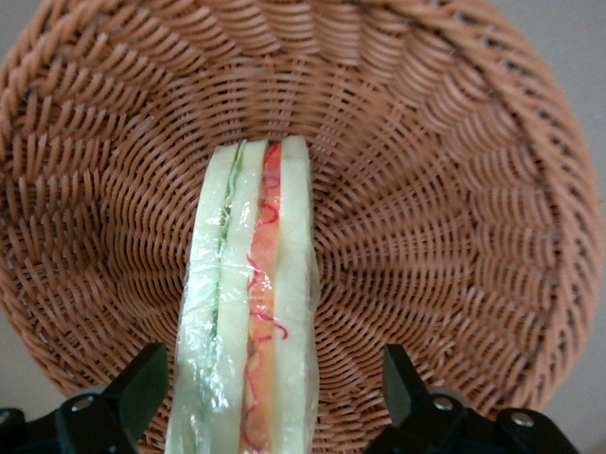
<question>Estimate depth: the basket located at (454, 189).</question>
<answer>18.9 cm</answer>
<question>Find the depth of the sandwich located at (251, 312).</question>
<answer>13.9 cm</answer>
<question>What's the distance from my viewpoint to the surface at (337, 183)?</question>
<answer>19.9 cm</answer>
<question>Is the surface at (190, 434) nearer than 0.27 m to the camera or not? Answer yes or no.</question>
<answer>yes</answer>
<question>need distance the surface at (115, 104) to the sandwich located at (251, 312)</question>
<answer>13.0 cm</answer>
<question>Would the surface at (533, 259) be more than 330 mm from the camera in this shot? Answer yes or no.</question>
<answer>no</answer>
